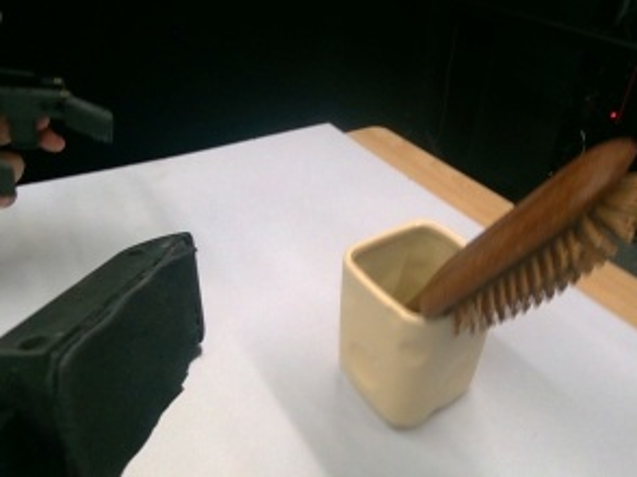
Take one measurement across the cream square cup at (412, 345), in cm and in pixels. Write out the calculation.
Real size ≈ 13.6 cm
Edge pixels: (412, 222), (412, 426)
Size in pixels = 426 - 222 = 204 px
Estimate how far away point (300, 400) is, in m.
0.335
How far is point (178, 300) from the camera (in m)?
0.080
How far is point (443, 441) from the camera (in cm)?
31.8
